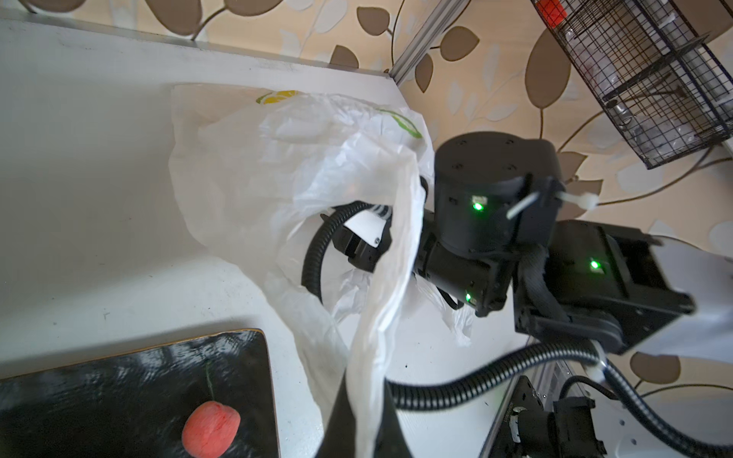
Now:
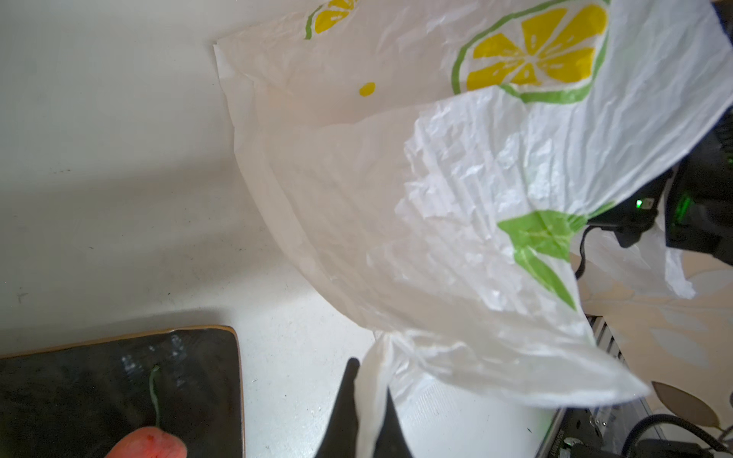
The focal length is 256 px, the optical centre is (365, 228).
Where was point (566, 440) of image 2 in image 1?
[514, 409]
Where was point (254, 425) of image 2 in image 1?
[278, 406]
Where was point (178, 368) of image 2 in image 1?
[223, 362]
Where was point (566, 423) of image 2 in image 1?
[515, 397]
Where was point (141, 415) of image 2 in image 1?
[200, 397]
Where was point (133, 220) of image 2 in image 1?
[178, 253]
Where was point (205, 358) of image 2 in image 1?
[242, 353]
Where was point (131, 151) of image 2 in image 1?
[173, 200]
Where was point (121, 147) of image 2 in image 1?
[165, 198]
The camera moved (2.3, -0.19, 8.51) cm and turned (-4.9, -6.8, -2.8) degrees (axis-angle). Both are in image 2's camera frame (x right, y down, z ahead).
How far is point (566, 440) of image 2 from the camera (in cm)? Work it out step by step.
Same point in image 1: (514, 409)
Lens distortion: small, but non-square pixels can throw off triangulation
Depth ≈ 35.4 cm
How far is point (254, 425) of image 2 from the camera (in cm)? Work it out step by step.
Same point in image 1: (278, 406)
Lens distortion: small, but non-square pixels can throw off triangulation
Depth ≈ 20.3 cm
